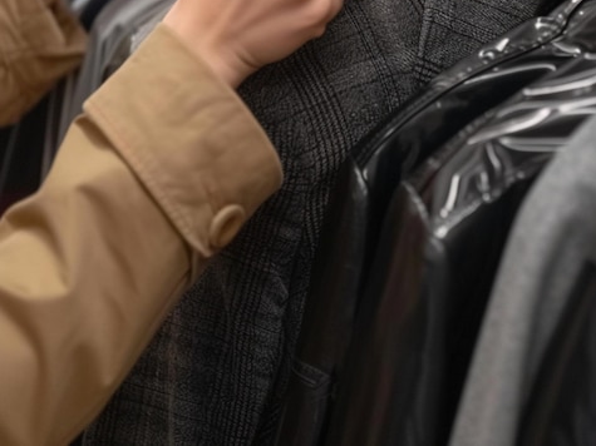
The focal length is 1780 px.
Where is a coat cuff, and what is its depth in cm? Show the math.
Pixel: (187, 140)
Opposite edges: (132, 55), (242, 223)
Apparent size = √((242 - 132)² + (223 - 55)²) = 201 px
Real size ≈ 12.9 cm
Depth = focal length · real size / apparent size = 1780 · 12.9 / 201 = 114.2 cm
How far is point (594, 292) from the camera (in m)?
0.964
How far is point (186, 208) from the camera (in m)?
1.140
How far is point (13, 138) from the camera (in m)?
1.561
